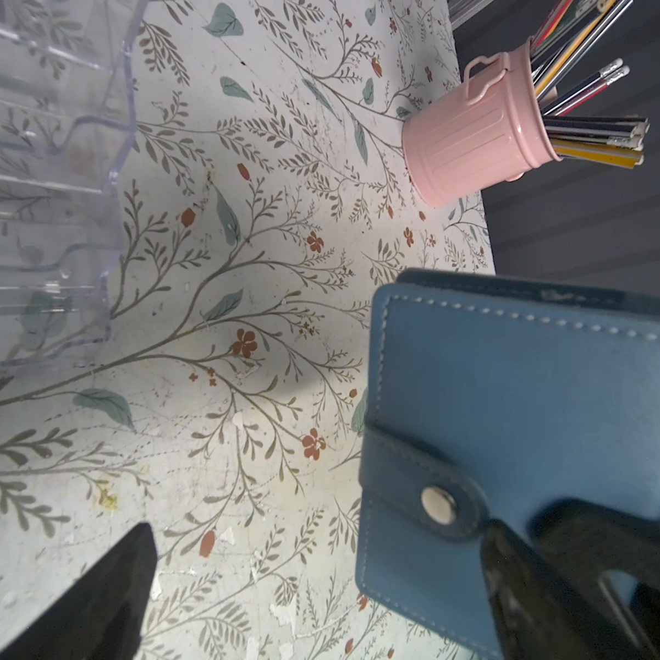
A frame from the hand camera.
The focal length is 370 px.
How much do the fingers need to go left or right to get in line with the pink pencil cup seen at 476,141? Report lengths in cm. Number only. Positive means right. 14.1
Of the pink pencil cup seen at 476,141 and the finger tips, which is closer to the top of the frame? the pink pencil cup seen at 476,141
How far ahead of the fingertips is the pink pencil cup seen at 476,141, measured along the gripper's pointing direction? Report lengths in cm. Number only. 28.9
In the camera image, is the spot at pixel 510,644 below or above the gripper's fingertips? below
